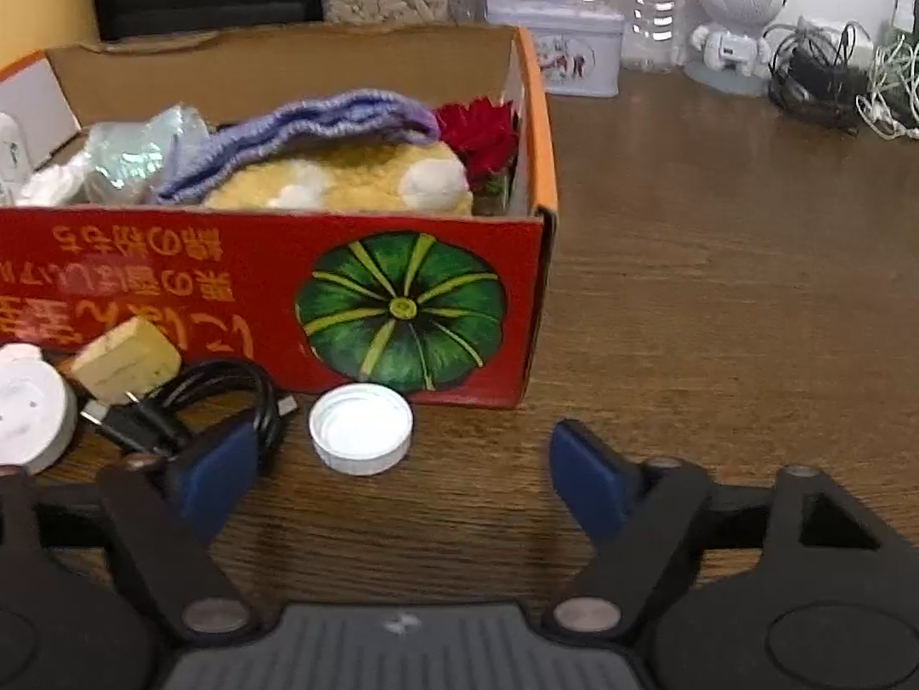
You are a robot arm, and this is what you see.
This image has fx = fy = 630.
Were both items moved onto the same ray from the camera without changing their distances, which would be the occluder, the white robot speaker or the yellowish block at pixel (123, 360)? the yellowish block
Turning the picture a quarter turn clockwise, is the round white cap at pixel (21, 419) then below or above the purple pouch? above
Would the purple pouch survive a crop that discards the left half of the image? no
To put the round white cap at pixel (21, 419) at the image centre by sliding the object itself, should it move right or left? right
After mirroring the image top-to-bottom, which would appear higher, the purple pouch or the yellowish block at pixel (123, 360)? the yellowish block
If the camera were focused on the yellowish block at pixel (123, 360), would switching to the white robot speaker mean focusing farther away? yes
